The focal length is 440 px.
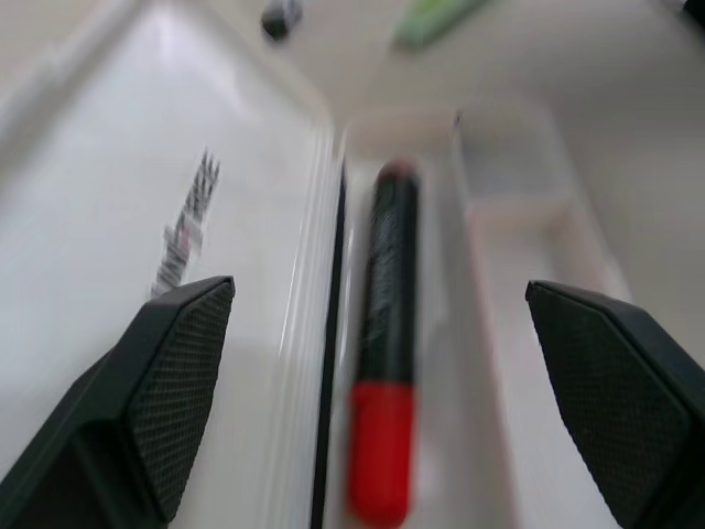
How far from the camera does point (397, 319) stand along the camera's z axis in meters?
0.127

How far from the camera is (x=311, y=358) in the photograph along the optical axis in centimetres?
13.1

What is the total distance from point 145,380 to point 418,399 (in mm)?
83

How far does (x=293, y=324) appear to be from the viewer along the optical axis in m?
0.134

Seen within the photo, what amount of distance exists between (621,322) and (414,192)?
0.098m

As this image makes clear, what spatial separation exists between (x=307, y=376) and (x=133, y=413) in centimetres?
7.4

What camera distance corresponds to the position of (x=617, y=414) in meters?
0.068

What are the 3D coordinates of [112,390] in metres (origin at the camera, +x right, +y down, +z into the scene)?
(-0.031, 0.016, 0.058)

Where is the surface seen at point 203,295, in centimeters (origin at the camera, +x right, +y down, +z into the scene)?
(-2.8, 0.5, 8.2)

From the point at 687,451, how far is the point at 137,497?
76mm

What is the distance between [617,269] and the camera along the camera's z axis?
0.125 m

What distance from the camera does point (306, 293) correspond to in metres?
0.140

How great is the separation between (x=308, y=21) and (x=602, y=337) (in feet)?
0.874

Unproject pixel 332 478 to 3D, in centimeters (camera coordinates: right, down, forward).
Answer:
(-0.5, 5.6, 11.6)

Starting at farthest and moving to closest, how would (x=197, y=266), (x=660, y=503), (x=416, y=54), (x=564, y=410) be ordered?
(x=416, y=54) > (x=197, y=266) > (x=564, y=410) > (x=660, y=503)

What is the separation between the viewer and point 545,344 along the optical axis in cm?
9.2

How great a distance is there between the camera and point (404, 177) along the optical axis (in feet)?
0.520

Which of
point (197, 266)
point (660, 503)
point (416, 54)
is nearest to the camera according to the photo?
point (660, 503)

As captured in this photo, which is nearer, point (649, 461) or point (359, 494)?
point (649, 461)

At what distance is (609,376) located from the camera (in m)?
0.069

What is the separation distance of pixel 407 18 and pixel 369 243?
0.177m

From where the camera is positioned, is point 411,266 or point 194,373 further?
point 411,266

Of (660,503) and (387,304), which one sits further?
(387,304)
